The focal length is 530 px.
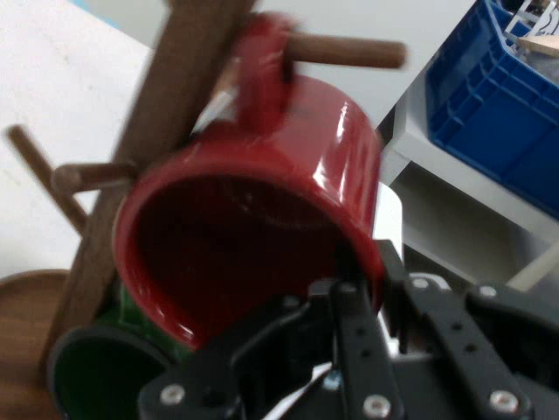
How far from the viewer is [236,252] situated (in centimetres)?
23.6

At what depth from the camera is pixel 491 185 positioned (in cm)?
112.0

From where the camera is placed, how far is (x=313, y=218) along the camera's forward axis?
0.789 ft

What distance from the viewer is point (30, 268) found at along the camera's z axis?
0.377 meters

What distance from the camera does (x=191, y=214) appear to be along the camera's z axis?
224mm

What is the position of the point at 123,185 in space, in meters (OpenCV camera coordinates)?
(-0.058, -0.009, 0.195)

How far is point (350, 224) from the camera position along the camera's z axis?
15.3 centimetres

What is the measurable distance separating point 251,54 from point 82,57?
1.488 feet

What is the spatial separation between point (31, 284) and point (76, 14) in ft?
1.223

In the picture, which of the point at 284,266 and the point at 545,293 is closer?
the point at 284,266

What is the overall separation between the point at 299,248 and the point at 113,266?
8.3 cm

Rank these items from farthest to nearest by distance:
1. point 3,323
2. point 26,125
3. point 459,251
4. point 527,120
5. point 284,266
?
point 459,251
point 527,120
point 26,125
point 3,323
point 284,266

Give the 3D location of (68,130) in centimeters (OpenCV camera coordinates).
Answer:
(-19.0, -7.1, 47.9)

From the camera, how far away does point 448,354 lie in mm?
109

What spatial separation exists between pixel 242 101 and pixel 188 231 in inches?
3.03

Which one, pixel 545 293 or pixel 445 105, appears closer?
pixel 445 105

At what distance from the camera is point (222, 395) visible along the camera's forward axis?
4.23 inches

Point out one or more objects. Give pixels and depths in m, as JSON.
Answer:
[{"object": "wooden peg", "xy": [346, 50], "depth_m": 0.163}]
